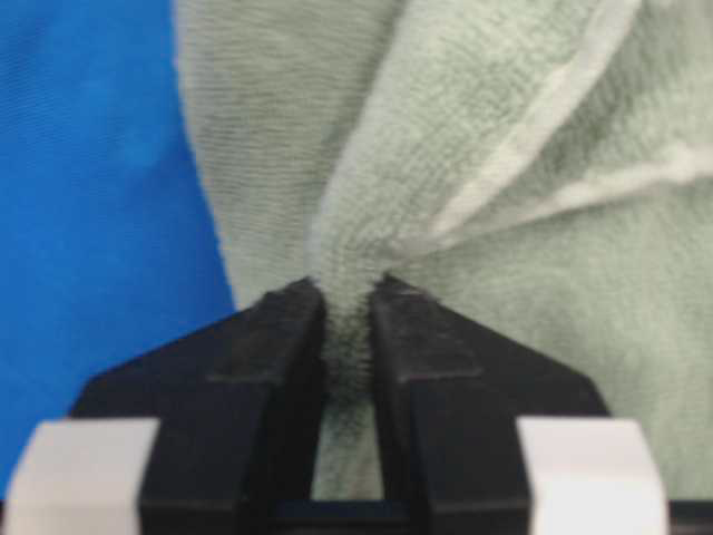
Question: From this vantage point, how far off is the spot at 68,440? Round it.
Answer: 9cm

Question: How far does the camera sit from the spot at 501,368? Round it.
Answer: 11cm

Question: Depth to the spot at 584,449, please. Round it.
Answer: 9cm

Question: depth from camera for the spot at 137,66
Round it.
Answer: 23cm

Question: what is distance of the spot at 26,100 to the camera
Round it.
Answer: 25cm

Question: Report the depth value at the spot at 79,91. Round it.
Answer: 24cm

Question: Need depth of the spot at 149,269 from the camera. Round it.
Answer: 26cm

